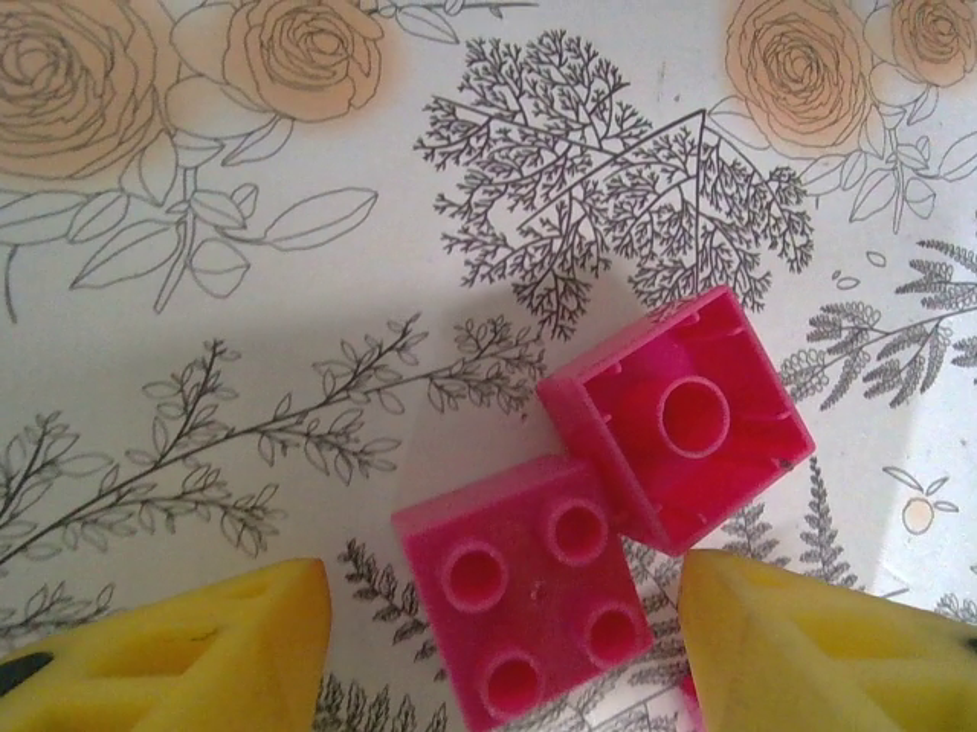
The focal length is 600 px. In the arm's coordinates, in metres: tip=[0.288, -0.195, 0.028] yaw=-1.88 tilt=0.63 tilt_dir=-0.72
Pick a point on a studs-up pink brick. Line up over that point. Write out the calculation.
Studs-up pink brick: pixel (527, 603)
Going straight down, the gripper lands at: (505, 584)
Error right in the image ≈ 0.000 m
Error up in the image ≈ 0.000 m
Image right, in the arm's axes = (cos(yaw), sin(yaw)) = (cos(-1.88), sin(-1.88)) = (-0.304, -0.953)
Image up, in the arm's axes = (-sin(yaw), cos(yaw)) = (0.953, -0.304)
Move = error right * image right + error up * image up = 0.000 * (-0.304, -0.953) + 0.000 * (0.953, -0.304) = (0.000, 0.000) m
Target = tip + move = (0.288, -0.195) + (0.000, 0.000) = (0.288, -0.195) m
Distance to move = sqrt(0.000^2 + 0.000^2) = 0.000 m
Lined up before the move (within 0.02 m)? 0.000 < 0.02, so yes
